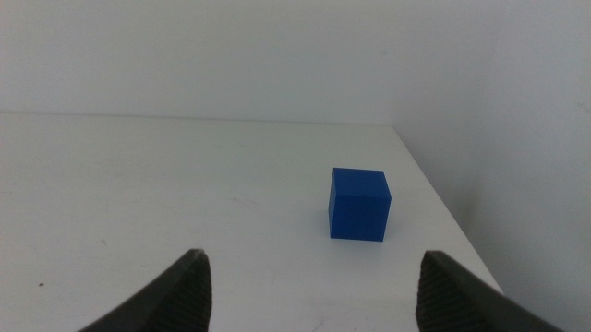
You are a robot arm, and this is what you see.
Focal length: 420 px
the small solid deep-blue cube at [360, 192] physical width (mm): 52
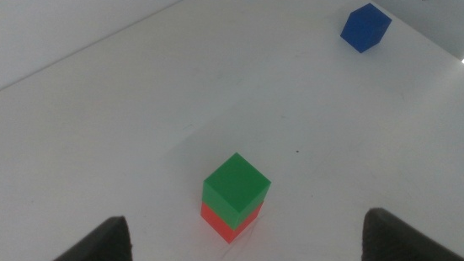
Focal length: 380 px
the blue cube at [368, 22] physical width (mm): 68
